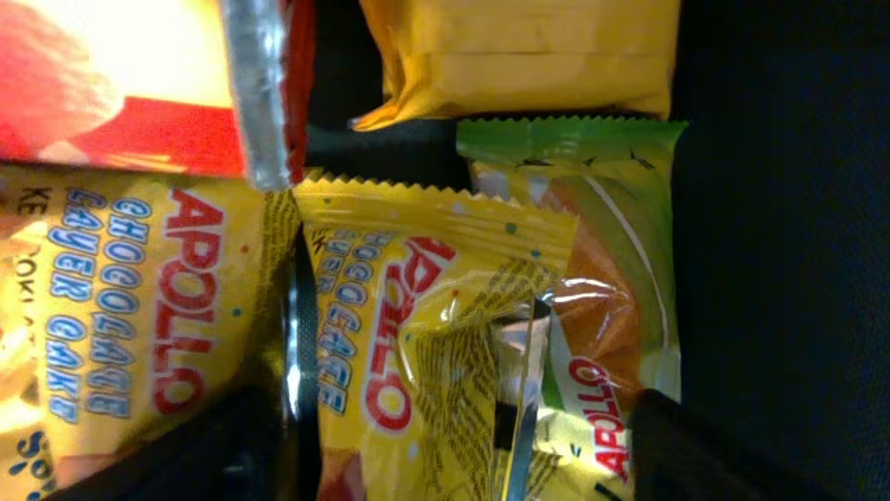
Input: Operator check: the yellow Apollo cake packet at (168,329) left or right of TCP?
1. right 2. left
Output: 2
